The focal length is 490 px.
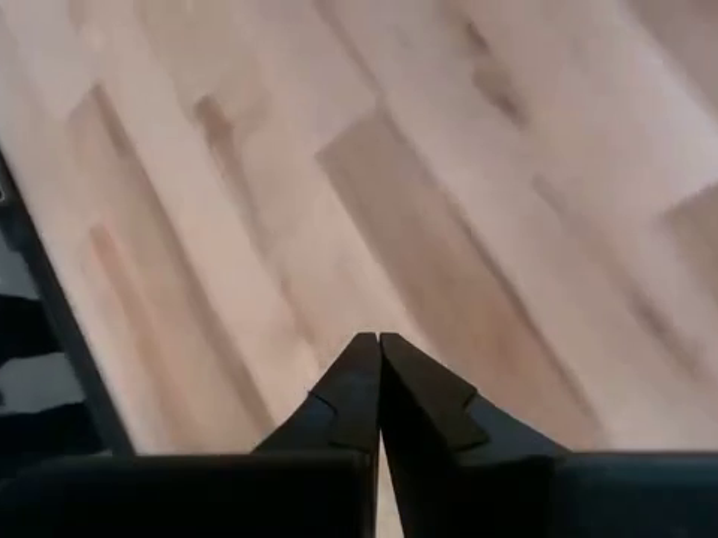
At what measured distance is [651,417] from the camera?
0.18 metres

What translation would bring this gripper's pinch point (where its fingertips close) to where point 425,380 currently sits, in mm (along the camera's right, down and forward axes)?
(5, -1, -29)

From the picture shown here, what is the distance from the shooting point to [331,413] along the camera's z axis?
0.07 meters

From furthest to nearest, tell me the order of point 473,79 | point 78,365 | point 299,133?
point 78,365 > point 299,133 > point 473,79

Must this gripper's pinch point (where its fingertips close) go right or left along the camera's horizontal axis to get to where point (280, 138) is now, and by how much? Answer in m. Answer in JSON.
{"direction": "left", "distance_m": 0.044}

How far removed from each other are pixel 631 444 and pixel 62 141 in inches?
13.16

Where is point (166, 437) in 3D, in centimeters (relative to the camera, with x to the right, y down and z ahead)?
(-10.8, 9.4, 26.6)

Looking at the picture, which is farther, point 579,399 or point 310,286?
point 310,286

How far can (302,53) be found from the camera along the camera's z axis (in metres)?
0.23

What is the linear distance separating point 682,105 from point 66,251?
319mm

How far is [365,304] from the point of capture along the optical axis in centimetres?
22.2

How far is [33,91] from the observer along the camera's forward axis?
11.57 inches

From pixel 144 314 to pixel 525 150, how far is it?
0.701 feet

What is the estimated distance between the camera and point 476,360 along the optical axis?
20.6 cm

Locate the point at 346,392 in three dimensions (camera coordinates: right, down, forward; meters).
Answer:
(-0.002, 0.019, 0.075)

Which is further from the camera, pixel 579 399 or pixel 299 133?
pixel 299 133

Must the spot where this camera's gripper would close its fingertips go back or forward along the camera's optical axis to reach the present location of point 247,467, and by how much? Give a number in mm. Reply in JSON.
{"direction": "back", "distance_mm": 75}

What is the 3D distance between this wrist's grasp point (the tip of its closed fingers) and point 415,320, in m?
0.11

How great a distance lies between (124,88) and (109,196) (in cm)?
6.1

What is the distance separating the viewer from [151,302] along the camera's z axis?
0.27 m

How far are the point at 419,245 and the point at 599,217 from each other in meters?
0.07

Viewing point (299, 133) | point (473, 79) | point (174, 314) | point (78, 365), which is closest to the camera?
point (473, 79)

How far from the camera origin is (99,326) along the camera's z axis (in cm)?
28.1

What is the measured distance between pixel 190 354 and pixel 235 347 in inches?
1.17

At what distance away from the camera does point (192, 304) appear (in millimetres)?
256

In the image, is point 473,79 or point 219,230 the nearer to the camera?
point 473,79

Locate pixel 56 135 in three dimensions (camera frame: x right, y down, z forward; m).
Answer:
(-0.186, -0.082, 0.288)
